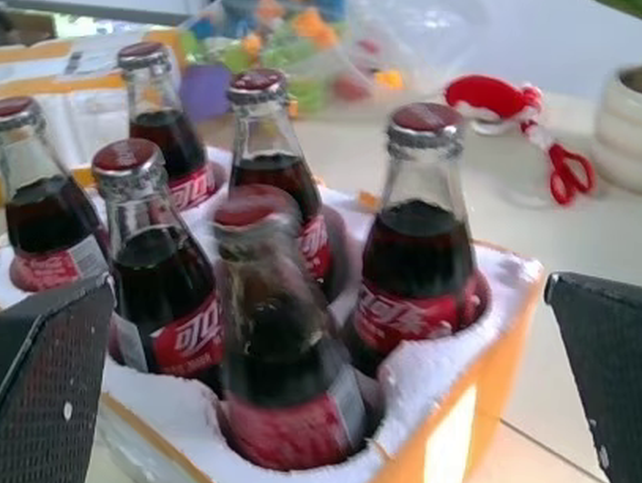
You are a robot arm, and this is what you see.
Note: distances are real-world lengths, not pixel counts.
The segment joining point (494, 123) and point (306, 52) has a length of 7.8 inches.
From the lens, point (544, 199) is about 20.2 inches away.
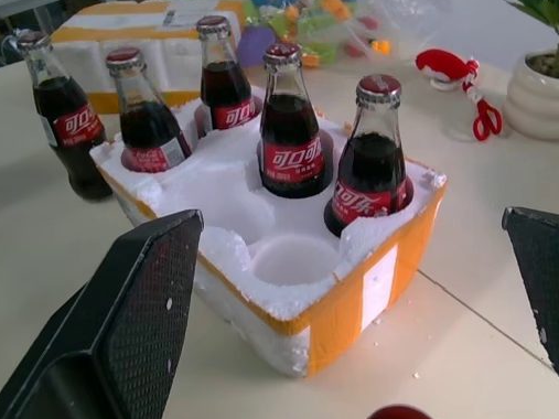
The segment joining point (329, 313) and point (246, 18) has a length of 21.8 inches.
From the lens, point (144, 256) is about 2.9 inches away.
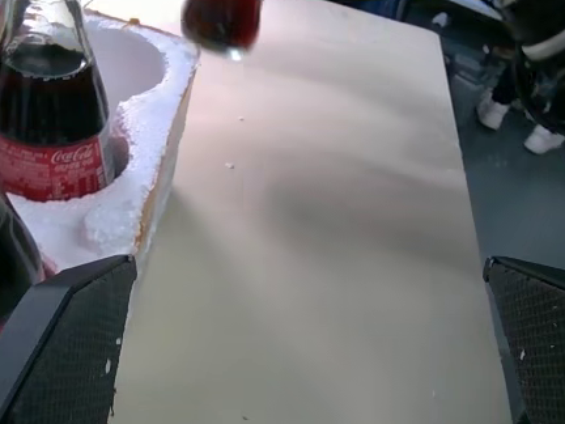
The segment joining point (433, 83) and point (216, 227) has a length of 14.2 inches.
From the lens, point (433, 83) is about 23.1 inches away.
